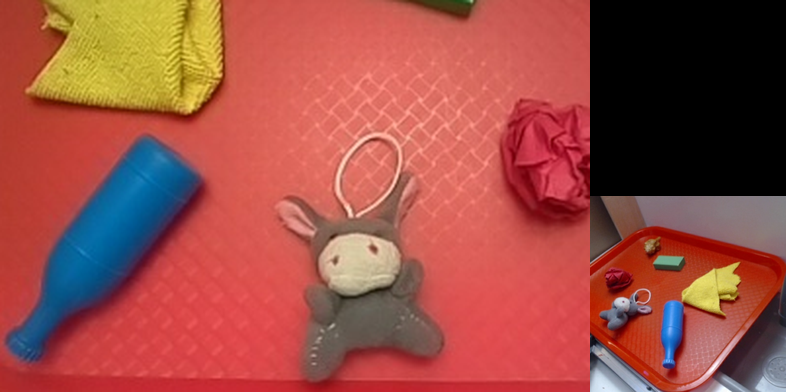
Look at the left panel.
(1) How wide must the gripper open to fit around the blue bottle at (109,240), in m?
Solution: It measures about 0.03 m.
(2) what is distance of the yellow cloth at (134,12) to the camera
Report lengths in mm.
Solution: 310 mm or so.
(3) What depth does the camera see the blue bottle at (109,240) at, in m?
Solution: 0.29 m or so.
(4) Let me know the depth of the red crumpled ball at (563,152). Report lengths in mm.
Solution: 281 mm.
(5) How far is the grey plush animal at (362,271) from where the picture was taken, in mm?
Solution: The depth is 285 mm.
